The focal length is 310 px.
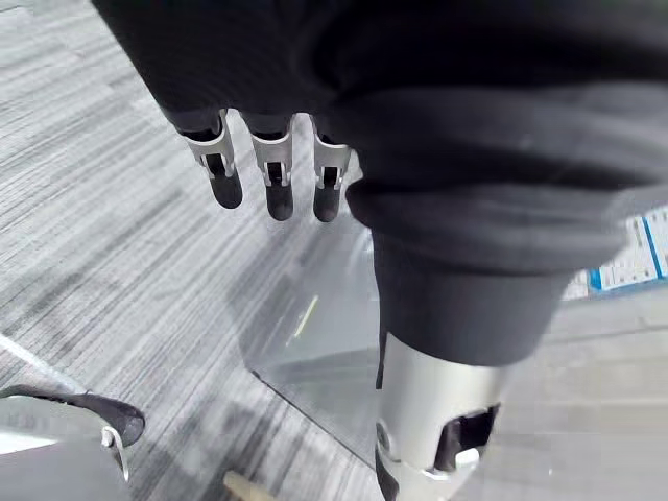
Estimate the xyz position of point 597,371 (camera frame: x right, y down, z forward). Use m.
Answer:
(0.181, 0.078, 0.225)

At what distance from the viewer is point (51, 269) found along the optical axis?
49.4 cm

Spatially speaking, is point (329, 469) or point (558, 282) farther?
point (329, 469)

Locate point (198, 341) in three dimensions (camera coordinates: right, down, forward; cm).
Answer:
(-25.3, 14.2, 55.9)

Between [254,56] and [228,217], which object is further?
[228,217]

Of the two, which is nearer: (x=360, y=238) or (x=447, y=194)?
(x=447, y=194)

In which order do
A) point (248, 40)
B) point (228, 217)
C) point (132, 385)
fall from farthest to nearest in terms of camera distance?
1. point (228, 217)
2. point (132, 385)
3. point (248, 40)

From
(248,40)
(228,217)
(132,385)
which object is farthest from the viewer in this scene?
(228,217)

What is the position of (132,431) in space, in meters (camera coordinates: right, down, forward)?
(-0.310, 0.251, 0.468)

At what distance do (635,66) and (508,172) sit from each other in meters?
0.020

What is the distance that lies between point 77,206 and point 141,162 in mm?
139

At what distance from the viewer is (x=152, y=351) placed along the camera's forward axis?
1.709 feet

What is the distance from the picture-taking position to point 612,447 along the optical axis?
11.20 inches

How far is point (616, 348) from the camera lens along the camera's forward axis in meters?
0.203

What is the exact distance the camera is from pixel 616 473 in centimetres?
31.3

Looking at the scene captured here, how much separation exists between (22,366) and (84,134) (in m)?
0.419

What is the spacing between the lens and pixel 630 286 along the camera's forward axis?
7.43 inches

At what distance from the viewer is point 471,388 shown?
0.229 feet

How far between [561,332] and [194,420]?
53.6 centimetres

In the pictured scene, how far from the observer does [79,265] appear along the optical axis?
0.514 m

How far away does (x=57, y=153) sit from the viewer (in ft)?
1.837

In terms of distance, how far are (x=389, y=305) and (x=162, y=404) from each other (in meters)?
0.559

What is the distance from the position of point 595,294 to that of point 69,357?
2.077 ft
